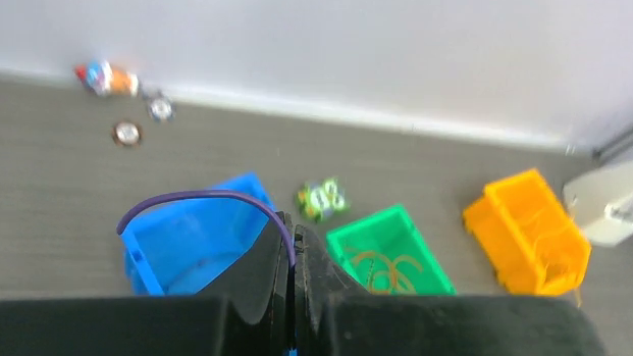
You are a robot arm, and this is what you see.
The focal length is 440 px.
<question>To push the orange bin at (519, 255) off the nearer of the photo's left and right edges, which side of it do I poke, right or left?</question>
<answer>left</answer>
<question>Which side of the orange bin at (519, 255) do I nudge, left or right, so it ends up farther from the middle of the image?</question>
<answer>left</answer>
